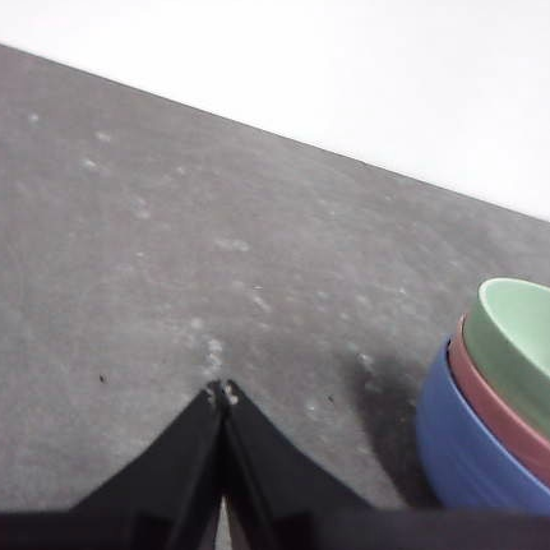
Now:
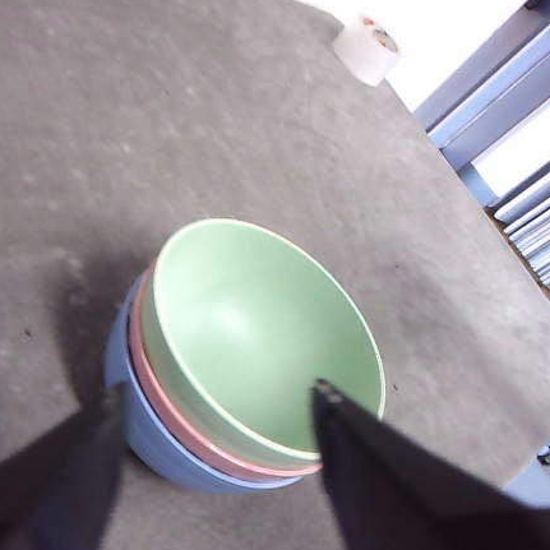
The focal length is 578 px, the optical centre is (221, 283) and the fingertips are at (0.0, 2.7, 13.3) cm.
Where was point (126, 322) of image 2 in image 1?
[446, 358]
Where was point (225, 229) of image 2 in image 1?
[549, 296]
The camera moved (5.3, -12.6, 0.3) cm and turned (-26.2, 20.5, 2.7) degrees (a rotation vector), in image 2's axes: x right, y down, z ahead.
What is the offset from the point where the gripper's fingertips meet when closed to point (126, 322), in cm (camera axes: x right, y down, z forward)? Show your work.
Same point in image 1: (446, 358)
Lens distortion: small
With the camera's turn undone = (446, 358) rotated by (26.2, -20.5, -2.7) degrees = (228, 82)
Disparity in y = 82 − 322 = -240 px
Pixels from centre = 82 − 283 = -201 px
Depth = (focal length × move down − pixels from centre × move ahead) / disparity = (578 × (-12.6) − (-201) × 0.3) / (-240) = (-7282.8 − (-60.3)) / (-240) = -7222.5 / (-240) = 30.1 cm
Right of the camera = (x − centre x) × depth / focal length = (126 − 221) × 30.1 / 578 = -4.9 cm
Down from the camera = (y − centre y) × depth / focal length = (322 − 283) × 30.1 / 578 = 2.0 cm
Offset = (right, down, depth) − fingertips = (-4.9, 2.0, 30.1) − (0.0, 2.7, 13.3) = (-4.9, -0.7, 16.8) cm
Between the fingers? no
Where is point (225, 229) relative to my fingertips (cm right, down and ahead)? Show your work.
Same point in image 1: (549, 296)
Lens distortion: small
With the camera's turn undone = (549, 296) rotated by (26.2, -20.5, -2.7) degrees = (323, 18)
Disparity in y = 18 − 229 = -211 px
Pixels from centre = 18 − 283 = -265 px
Depth = (focal length × move down − pixels from centre × move ahead) / disparity = (578 × (-12.6) − (-265) × 0.3) / (-211) = (-7282.8 − (-79.5)) / (-211) = -7203.3 / (-211) = 34.1 cm
Right of the camera = (x − centre x) × depth / focal length = (225 − 221) × 34.1 / 578 = 0.2 cm
Down from the camera = (y − centre y) × depth / focal length = (229 − 283) × 34.1 / 578 = -3.2 cm
Offset = (right, down, depth) − fingertips = (0.2, -3.2, 34.1) − (0.0, 2.7, 13.3) = (0.2, -5.9, 20.8) cm
Between the fingers? no
